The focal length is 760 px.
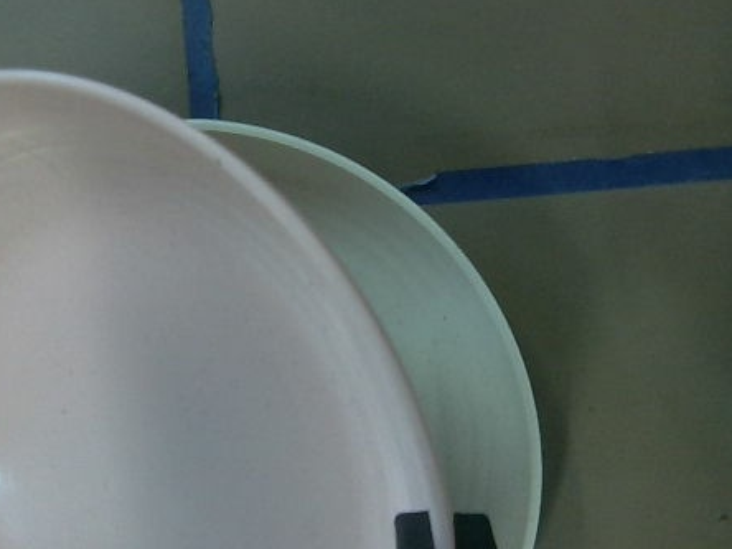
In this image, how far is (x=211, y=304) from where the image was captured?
18.1 centimetres

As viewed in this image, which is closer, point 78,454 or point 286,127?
point 78,454

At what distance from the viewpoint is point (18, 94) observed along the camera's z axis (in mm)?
166

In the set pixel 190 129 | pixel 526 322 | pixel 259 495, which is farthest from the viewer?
pixel 526 322

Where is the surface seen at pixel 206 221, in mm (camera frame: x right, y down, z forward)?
(-36, -12, 173)

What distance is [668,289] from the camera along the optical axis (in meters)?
0.23

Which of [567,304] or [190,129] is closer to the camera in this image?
[190,129]

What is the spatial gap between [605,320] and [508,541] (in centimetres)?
7.3

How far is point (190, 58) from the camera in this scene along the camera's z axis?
9.61 inches

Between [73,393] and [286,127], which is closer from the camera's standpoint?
[73,393]

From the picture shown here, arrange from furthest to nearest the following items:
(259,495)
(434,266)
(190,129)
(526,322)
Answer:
(526,322)
(434,266)
(259,495)
(190,129)

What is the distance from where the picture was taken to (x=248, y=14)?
0.792 ft

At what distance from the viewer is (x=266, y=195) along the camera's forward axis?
164 mm

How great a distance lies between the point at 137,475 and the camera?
198 mm

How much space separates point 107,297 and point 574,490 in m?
0.15

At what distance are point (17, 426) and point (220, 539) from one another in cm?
6.4

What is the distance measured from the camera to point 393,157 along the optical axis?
0.24 meters

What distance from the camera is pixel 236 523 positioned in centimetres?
19.1

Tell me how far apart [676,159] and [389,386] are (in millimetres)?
122

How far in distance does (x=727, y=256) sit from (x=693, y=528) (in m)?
0.09

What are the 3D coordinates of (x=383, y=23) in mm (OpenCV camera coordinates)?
(5, -77, 237)

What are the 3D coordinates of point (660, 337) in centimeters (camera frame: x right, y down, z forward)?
(9.0, 1.9, 23.3)
